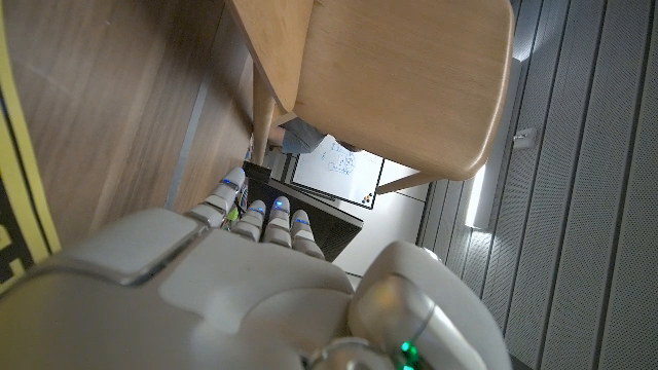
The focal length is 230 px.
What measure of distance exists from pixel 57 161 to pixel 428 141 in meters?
0.480

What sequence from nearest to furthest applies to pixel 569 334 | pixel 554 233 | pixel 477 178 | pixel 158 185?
pixel 158 185 → pixel 569 334 → pixel 554 233 → pixel 477 178

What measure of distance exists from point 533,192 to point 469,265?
2.120 ft

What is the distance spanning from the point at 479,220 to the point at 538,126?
684mm

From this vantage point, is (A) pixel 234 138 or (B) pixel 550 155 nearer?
(A) pixel 234 138

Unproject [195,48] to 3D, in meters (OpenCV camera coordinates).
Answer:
(-0.117, -0.119, 0.208)

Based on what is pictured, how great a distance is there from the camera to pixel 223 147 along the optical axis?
0.346 metres

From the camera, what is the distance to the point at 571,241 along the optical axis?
1.191 metres

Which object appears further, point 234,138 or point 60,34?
point 234,138

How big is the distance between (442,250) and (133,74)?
2345mm

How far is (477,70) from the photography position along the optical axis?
472mm

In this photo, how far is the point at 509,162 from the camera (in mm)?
1671

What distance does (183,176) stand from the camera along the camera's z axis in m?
0.250

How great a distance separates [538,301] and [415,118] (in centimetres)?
147.1

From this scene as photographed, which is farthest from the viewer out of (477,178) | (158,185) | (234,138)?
(477,178)

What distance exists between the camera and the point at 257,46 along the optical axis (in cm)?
16.4

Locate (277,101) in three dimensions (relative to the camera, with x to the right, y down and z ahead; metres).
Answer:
(-0.048, -0.083, 0.229)

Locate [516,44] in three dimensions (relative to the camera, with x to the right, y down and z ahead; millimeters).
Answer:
(1599, -1123, 1897)

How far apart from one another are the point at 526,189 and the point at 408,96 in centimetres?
156.3

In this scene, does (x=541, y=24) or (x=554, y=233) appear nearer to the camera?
(x=554, y=233)

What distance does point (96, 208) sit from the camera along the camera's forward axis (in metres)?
0.148

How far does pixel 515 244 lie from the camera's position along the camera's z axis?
1465 mm

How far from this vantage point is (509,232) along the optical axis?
1529mm
